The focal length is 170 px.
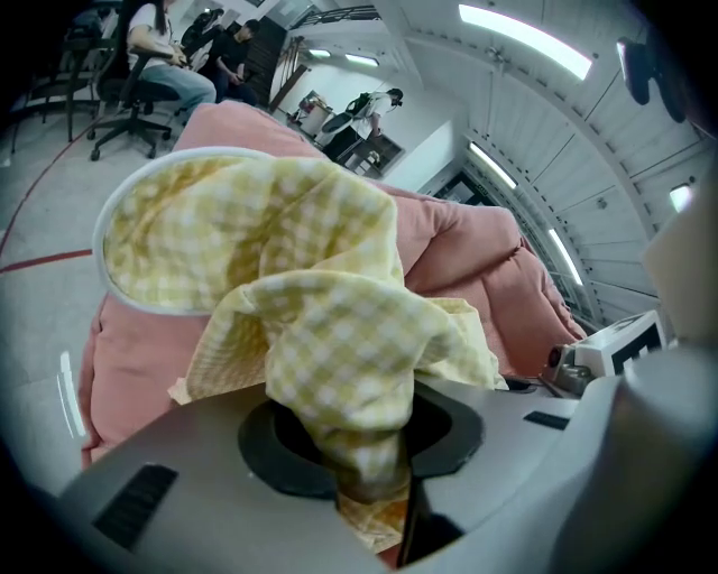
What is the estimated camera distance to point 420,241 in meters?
0.288

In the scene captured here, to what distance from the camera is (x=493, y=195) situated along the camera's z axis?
11.532ft

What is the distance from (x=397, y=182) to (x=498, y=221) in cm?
340.8

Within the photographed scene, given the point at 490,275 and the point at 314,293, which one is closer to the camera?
the point at 314,293

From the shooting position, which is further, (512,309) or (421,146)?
(421,146)

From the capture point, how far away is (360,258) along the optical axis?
6.9 centimetres

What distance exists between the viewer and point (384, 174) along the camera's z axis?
272.7 cm

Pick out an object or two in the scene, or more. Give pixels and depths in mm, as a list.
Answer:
- cloth [337, 370]: 59 mm

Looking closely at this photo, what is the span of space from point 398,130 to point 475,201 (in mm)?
3028

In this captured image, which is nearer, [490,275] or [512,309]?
[512,309]

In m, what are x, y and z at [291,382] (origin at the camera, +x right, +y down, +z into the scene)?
(-0.028, 0.040, 0.060)

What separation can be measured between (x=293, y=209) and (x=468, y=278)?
0.365m

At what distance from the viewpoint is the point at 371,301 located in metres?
0.059

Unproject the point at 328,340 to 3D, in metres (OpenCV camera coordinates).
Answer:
(-0.012, 0.020, 0.060)

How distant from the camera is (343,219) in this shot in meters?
0.073

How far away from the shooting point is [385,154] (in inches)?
103.56

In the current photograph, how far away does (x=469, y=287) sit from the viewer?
32.9 centimetres

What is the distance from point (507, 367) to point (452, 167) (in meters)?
5.227
